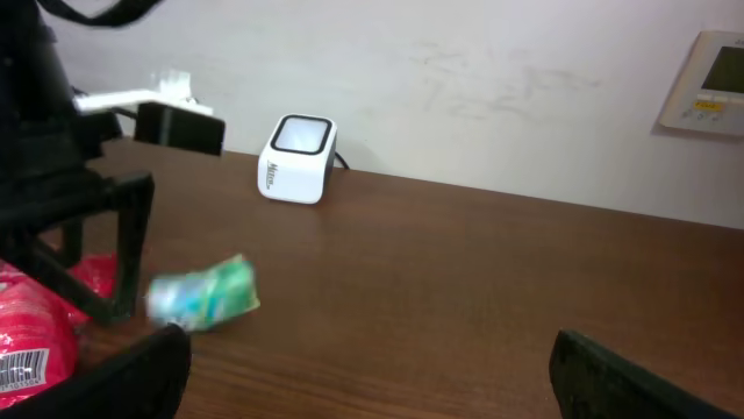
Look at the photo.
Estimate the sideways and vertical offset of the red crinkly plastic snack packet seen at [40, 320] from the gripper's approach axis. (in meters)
left 0.217 m, down 0.098 m
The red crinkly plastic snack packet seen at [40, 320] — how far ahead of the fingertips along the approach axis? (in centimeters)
approximately 12.0 cm
